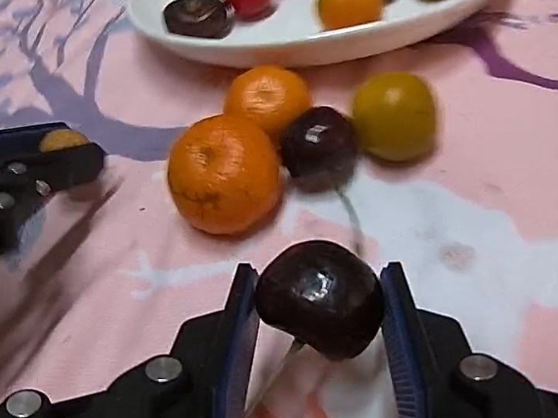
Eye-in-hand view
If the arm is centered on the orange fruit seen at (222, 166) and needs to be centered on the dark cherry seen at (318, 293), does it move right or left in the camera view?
Right

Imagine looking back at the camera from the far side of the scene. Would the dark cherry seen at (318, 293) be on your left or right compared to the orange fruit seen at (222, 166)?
Left

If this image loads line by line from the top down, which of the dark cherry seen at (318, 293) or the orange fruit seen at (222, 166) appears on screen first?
The orange fruit

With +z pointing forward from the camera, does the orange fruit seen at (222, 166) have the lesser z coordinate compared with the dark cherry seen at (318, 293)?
No

